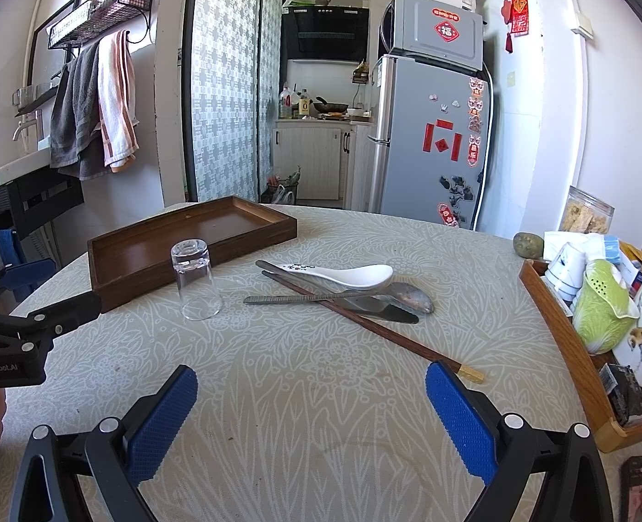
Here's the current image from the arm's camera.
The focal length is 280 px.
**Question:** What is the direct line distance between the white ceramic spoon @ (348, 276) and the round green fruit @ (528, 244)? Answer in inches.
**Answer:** 13 inches

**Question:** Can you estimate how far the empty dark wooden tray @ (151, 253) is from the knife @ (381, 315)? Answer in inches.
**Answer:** 12 inches

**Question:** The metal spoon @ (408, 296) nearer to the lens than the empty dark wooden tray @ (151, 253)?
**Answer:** yep

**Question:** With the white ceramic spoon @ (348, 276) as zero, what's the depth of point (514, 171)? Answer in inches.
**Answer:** 16 inches

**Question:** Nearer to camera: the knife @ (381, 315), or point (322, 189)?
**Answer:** the knife @ (381, 315)

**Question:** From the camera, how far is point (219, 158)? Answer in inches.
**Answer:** 48 inches

